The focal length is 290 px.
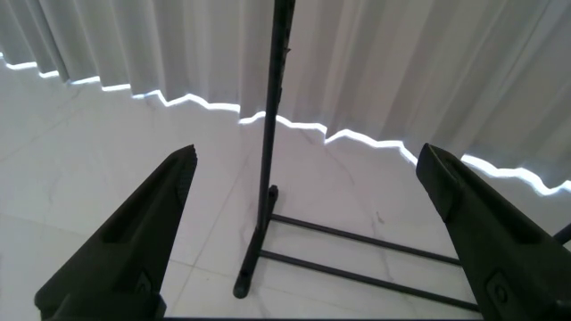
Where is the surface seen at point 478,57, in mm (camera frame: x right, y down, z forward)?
(726, -388, 1072)

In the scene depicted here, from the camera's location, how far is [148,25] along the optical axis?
4.121 feet

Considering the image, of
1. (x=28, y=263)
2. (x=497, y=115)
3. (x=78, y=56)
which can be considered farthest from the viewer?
(x=78, y=56)

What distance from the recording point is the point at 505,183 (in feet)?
4.270

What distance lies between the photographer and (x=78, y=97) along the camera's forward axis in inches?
53.11

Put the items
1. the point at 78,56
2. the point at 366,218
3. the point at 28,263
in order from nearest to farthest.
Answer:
the point at 28,263
the point at 366,218
the point at 78,56

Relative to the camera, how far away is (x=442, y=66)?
112.5cm

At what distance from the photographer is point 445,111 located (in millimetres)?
1198

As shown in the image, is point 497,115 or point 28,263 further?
point 497,115

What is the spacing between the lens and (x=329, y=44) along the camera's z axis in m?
1.191

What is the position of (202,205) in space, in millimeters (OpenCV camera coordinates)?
(-276, 151, 984)

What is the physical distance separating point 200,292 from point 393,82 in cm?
107.3

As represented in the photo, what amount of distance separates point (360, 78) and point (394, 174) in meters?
0.438

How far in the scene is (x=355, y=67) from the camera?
47.90 inches

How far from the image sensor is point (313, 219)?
39.51 inches

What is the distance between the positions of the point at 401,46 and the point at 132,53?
1.174 meters

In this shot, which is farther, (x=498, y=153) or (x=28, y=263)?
(x=498, y=153)

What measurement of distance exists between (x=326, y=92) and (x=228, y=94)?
48.6 cm

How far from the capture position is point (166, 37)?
127.4 centimetres

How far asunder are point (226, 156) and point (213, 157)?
5.0cm

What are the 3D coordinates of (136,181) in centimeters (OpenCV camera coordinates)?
(-52.7, 7.2, 102.3)

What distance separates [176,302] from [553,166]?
1618 millimetres

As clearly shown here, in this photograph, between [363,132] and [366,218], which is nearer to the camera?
[366,218]
